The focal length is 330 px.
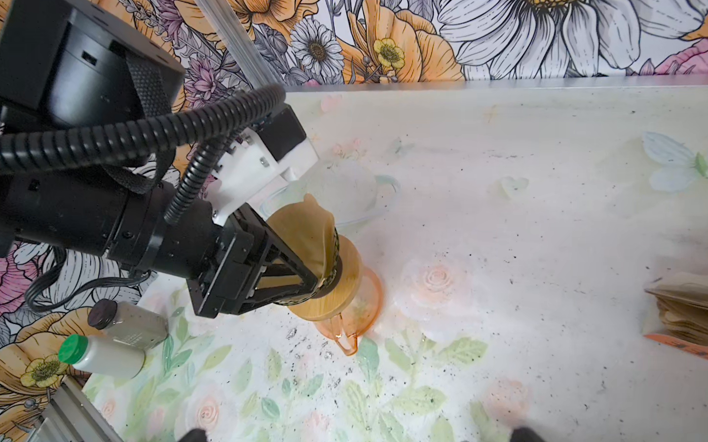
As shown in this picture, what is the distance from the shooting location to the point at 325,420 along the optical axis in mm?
378

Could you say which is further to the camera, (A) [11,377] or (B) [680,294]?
(A) [11,377]

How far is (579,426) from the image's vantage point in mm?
285

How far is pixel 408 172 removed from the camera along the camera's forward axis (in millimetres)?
535

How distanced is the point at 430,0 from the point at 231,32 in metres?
0.463

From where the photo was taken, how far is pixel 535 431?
0.295 metres

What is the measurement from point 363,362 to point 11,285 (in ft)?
1.936

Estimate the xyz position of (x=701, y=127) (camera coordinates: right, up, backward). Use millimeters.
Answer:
(409, 102, -393)

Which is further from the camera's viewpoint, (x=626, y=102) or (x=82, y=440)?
(x=82, y=440)

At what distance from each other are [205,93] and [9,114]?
0.661 meters

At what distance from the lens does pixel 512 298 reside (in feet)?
1.213

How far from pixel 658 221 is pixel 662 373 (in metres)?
0.156

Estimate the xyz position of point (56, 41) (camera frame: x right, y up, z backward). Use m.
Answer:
(-0.138, 0.077, -0.164)

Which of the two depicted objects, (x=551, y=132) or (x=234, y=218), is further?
(x=551, y=132)

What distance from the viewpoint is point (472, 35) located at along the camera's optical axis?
552 millimetres

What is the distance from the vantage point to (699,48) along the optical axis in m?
0.430

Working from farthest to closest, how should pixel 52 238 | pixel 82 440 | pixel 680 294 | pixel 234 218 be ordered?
pixel 82 440 > pixel 680 294 > pixel 234 218 > pixel 52 238

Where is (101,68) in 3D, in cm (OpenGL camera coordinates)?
(-12.2, 6.8, -16.9)

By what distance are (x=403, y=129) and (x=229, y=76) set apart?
468mm

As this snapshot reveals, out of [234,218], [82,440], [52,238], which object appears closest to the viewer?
[52,238]

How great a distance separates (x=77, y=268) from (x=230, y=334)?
1.109ft

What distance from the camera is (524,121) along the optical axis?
19.55 inches

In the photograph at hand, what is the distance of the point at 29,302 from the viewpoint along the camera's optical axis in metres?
0.498
